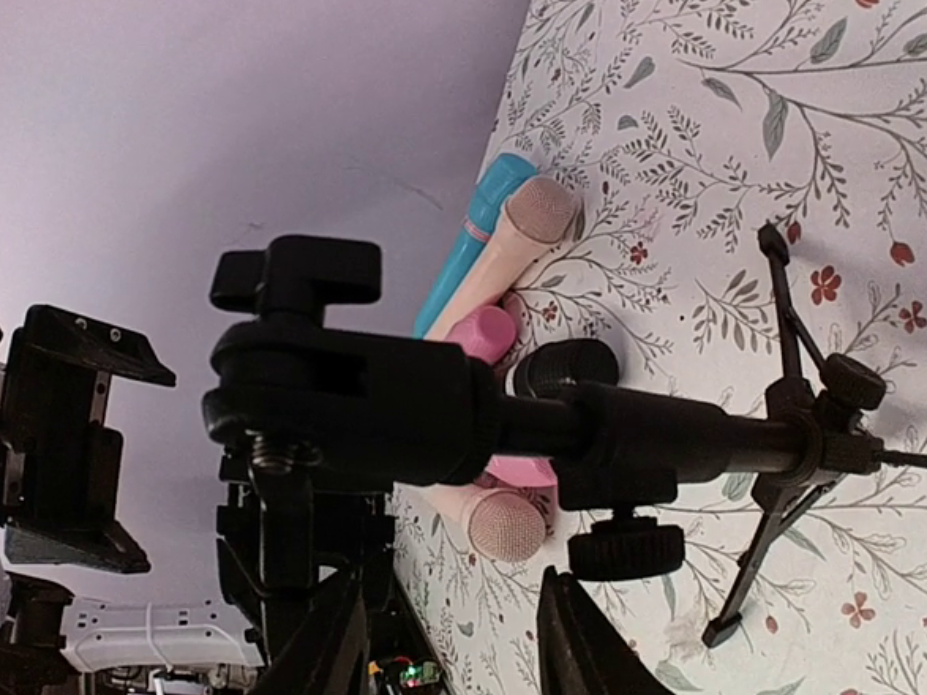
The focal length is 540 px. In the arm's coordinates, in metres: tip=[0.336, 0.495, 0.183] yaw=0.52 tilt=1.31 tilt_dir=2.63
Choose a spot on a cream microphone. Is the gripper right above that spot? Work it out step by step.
Cream microphone: at (536, 215)
Going straight down, the gripper lands at: (839, 549)
Offset right in the picture ≈ -0.115 m
Offset up in the picture ≈ 0.240 m
Picture right, in the arm's axes = (cos(yaw), sin(yaw)) = (cos(0.52), sin(0.52)) = (0.868, 0.497)
Picture up, in the arm's axes = (-sin(yaw), cos(yaw)) = (-0.497, 0.868)
Move = offset right · picture right + offset up · picture up = -0.115 · (0.868, 0.497) + 0.240 · (-0.497, 0.868) = (-0.219, 0.151) m
New position = tip + move = (0.336, 0.495) + (-0.219, 0.151) = (0.117, 0.646) m
Distance to move = √((-0.219)² + 0.151²) = 0.266 m
Lined up (within 0.02 m)? 0.266 ≥ 0.02, so no
